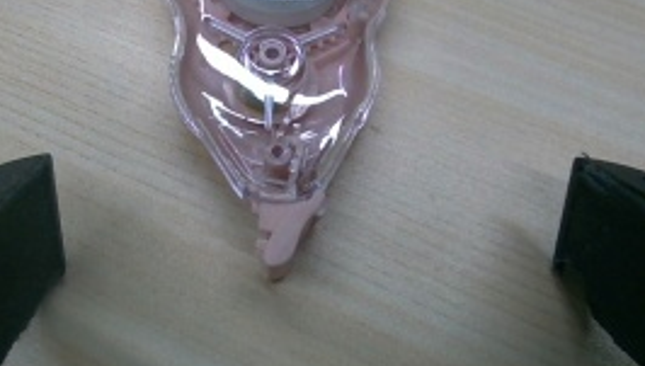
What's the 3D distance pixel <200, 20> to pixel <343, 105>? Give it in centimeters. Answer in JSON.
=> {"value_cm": 3.5}
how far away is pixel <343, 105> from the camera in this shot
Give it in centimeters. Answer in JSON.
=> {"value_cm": 10.6}
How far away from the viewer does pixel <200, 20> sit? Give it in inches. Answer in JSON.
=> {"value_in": 4.2}
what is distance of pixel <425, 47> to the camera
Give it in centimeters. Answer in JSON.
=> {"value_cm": 12.4}
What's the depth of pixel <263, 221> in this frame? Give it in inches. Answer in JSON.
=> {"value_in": 3.7}
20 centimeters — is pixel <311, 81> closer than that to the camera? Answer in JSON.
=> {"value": true}
